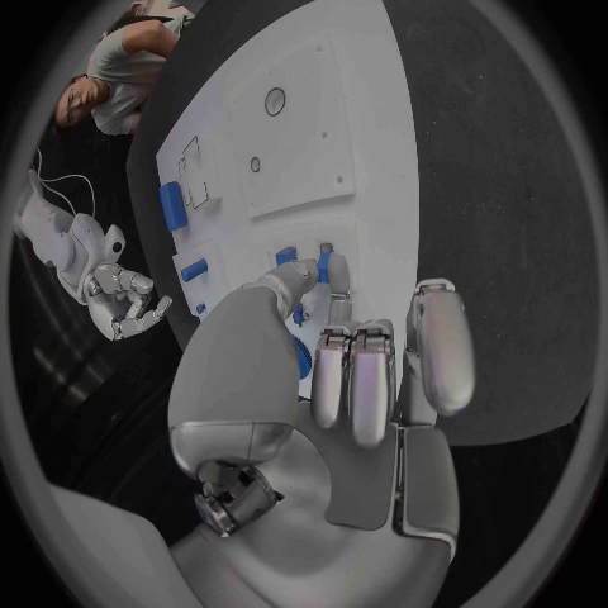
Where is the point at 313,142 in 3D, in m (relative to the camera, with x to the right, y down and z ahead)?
(0.005, -0.099, 0.112)

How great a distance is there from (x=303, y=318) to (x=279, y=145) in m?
0.134

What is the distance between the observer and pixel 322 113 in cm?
10.0

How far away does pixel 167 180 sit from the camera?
20.9 cm

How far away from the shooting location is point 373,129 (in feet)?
0.318

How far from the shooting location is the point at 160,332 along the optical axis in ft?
2.785

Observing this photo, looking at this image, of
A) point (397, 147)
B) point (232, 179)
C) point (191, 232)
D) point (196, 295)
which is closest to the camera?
point (397, 147)

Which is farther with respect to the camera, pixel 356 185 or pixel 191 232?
pixel 191 232

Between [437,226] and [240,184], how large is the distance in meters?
0.189

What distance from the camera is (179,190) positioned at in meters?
0.196

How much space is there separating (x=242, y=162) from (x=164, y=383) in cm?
121.3

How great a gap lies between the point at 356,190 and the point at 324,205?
0.093 ft

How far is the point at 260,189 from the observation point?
0.146 m

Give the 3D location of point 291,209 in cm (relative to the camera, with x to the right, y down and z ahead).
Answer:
(-1.4, -6.8, 15.0)

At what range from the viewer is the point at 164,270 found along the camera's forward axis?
332mm

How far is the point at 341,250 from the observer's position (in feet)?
0.454

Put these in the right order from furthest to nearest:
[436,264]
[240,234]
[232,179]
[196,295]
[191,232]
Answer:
[196,295] > [191,232] > [240,234] > [232,179] > [436,264]

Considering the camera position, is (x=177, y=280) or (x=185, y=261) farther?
(x=177, y=280)

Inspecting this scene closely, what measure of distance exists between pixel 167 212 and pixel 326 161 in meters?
0.234

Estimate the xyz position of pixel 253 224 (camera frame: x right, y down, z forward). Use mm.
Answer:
(-57, -67, 174)

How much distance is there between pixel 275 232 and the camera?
0.159 m

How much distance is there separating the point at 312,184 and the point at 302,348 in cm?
14.5

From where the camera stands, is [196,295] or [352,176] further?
[196,295]
